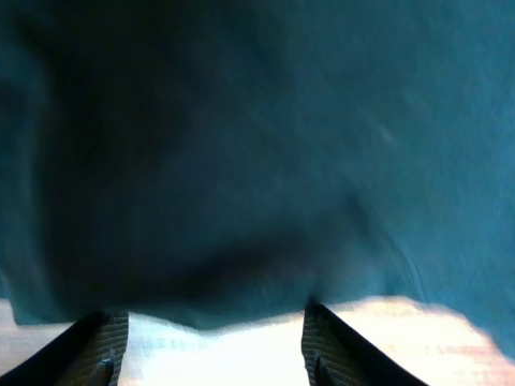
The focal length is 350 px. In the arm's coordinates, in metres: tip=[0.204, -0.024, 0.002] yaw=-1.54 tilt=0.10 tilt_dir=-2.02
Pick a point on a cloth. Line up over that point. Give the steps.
Cloth: pixel (220, 161)
Where the gripper would land: (211, 281)
Error right in the picture ≈ 0.002 m
Error up in the picture ≈ 0.040 m
Picture right, in the arm's axes = (cos(yaw), sin(yaw)) = (cos(-1.54), sin(-1.54)) = (0.031, -1.000)
Picture up, in the arm's axes = (-sin(yaw), cos(yaw)) = (1.000, 0.031)
Move = error right × picture right + error up × picture up = 0.002 × (0.031, -1.000) + 0.040 × (1.000, 0.031) = (0.040, -0.001) m
New position = tip + move = (0.204, -0.024) + (0.040, -0.001) = (0.244, -0.025) m
Length of the move = √(0.040² + (-0.001)²) = 0.040 m
Lined up before moving (within 0.02 m)? 0.040 ≥ 0.02, so no
